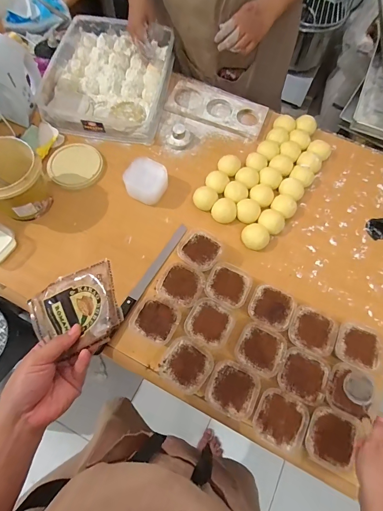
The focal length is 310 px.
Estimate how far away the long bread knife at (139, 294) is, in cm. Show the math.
Edge pixels: (186, 228), (95, 354)
Real size across the view ≈ 30.9 cm
Size in pixels = √((186 - 95)² + (354 - 228)²) = 155 px
Depth = focal length × real size / size in pixels = 310 × 30.9 / 155 = 61.8 cm
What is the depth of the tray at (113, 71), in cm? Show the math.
Edge pixels: (45, 71), (166, 95)
Real size across the view ≈ 32.5 cm
Size in pixels = √((166 - 45)² + (95 - 71)²) = 123 px
Depth = focal length × real size / size in pixels = 310 × 32.5 / 123 = 81.9 cm
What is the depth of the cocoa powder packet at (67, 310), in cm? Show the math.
Edge pixels: (34, 332), (116, 299)
Real size across the view ≈ 10.1 cm
Size in pixels = √((116 - 34)² + (332 - 299)²) = 88 px
Depth = focal length × real size / size in pixels = 310 × 10.1 / 88 = 35.6 cm
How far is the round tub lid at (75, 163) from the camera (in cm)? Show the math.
Edge pixels: (46, 166), (103, 166)
Real size across the view ≈ 13.3 cm
Size in pixels = 103 - 46 = 57 px
Depth = focal length × real size / size in pixels = 310 × 13.3 / 57 = 72.3 cm
